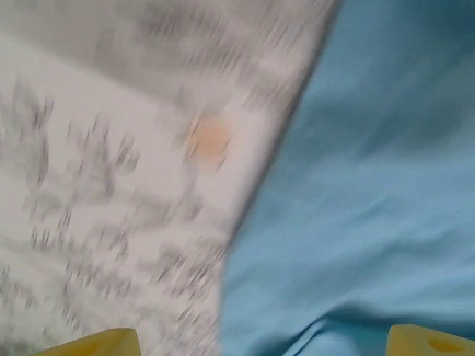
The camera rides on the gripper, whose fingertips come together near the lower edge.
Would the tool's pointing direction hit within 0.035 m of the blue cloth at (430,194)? No.
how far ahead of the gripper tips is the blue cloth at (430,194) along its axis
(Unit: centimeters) About 4.7 cm.
